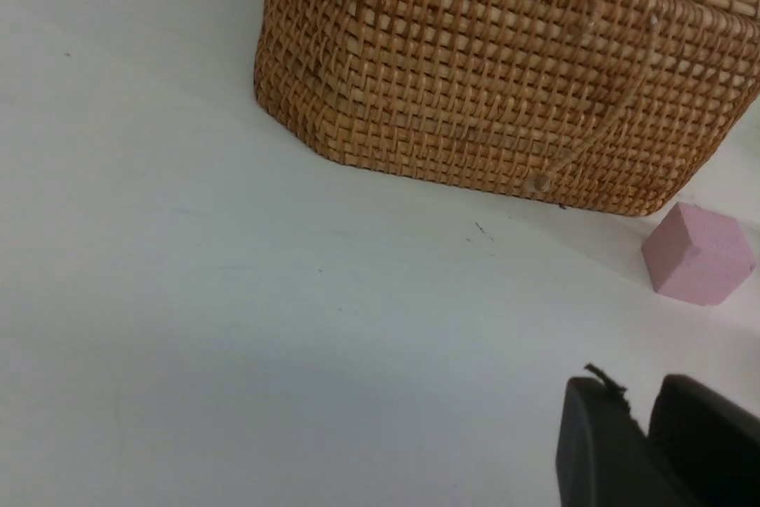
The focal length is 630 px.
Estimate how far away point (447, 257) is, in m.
0.301
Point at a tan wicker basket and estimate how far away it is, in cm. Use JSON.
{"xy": [494, 91], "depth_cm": 29.8}
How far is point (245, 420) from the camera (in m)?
0.213
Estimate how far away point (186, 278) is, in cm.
24.8
